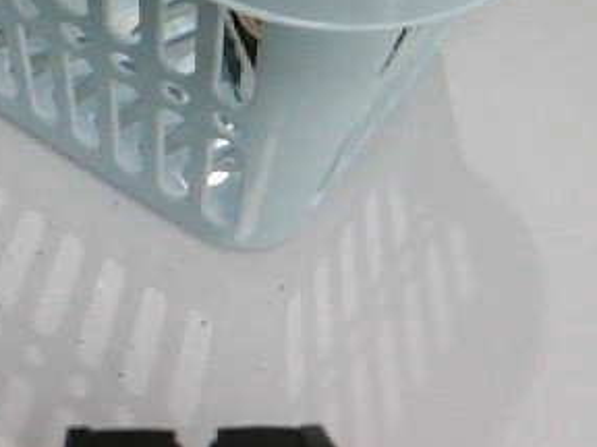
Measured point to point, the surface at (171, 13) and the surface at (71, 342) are 134 millimeters apart.
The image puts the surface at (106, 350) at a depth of 360 millimeters.
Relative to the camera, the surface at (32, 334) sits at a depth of 358 millimeters.
